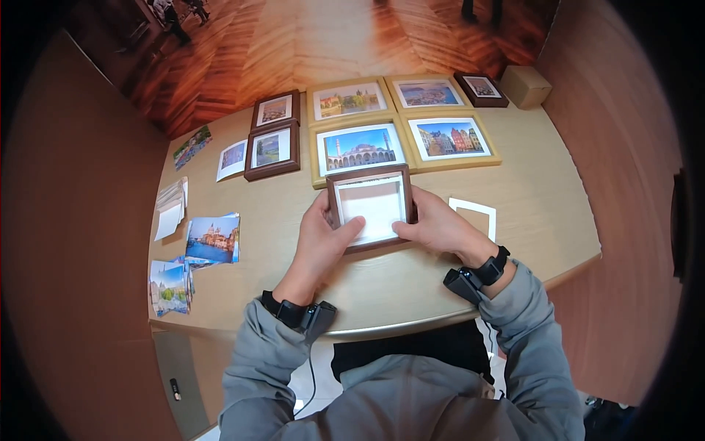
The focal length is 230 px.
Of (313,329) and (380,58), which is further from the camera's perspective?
(380,58)

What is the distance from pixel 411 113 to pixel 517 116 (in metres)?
0.322

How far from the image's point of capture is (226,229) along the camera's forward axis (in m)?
0.423

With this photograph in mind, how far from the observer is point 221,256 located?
0.407 m

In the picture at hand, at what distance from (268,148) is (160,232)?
35.4cm

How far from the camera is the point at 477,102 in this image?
421 mm

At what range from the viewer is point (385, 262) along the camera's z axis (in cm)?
36.9

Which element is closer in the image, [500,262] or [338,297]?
[500,262]

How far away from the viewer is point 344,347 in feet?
1.736

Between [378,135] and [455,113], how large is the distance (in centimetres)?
19.6

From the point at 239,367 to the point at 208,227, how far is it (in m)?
0.299

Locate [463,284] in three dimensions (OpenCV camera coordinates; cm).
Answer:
(17.4, 8.6, 28.8)

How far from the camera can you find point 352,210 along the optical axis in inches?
13.48

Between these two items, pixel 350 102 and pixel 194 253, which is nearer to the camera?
pixel 194 253

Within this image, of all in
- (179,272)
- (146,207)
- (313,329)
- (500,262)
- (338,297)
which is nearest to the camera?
(500,262)

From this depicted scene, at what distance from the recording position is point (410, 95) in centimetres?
46.2

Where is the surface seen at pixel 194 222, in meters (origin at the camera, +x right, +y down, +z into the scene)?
(-0.345, -0.005, 0.442)

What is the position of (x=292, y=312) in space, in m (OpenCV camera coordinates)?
(-0.075, 0.125, 0.304)

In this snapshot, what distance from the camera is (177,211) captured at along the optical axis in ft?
1.439

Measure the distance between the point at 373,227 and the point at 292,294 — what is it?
157 mm

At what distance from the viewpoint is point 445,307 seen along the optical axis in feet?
1.081

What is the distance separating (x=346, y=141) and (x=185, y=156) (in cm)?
47.4

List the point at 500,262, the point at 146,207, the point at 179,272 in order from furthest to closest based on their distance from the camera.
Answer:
the point at 146,207
the point at 179,272
the point at 500,262
